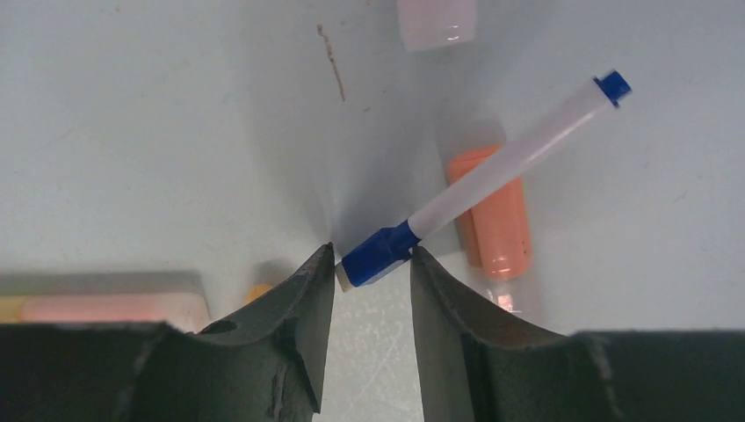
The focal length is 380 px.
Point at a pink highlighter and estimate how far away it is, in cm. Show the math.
Position in the image: (436, 21)
Edge pixels: (400, 25), (475, 25)
Span in the image = 475 - 400 = 75 px
Physical span ~ 2.4 cm
Depth = focal length * physical span / span in the image = 380 * 2.4 / 75 = 12.2 cm
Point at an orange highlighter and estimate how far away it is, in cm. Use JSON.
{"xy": [492, 224], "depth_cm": 12.8}
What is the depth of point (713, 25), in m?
0.12
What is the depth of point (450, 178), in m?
0.14
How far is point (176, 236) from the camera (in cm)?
15.7
